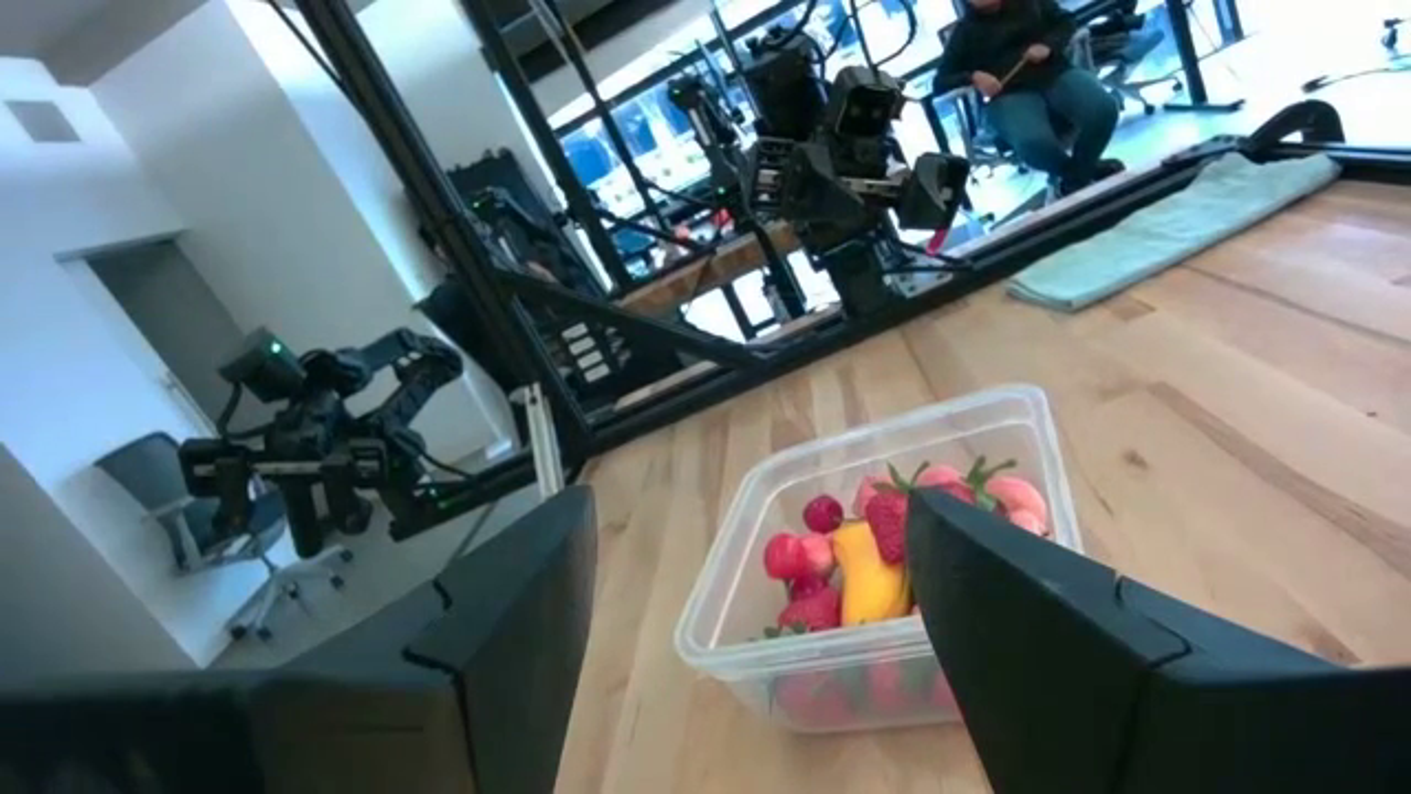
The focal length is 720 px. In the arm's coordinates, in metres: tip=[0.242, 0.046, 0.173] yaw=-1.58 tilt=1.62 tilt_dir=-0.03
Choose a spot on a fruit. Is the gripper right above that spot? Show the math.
Fruit: at (816, 614)
Spot straight below the gripper: below the picture
Gap right in the picture ≈ -0.031 m
Gap up in the picture ≈ 0.202 m
Picture right, in the arm's axes = (cos(yaw), sin(yaw)) = (cos(-1.58), sin(-1.58)) = (-0.009, -1.000)
Picture up, in the arm's axes = (-sin(yaw), cos(yaw)) = (1.000, -0.009)
Move = gap right × picture right + gap up × picture up = -0.031 × (-0.009, -1.000) + 0.202 × (1.000, -0.009) = (0.202, 0.029) m
Target = tip + move = (0.242, 0.046) + (0.202, 0.029) = (0.444, 0.075) m
Distance to move = √(0.202² + 0.029²) = 0.204 m
Lined up (within 0.02 m)? 0.204 ≥ 0.02, so no
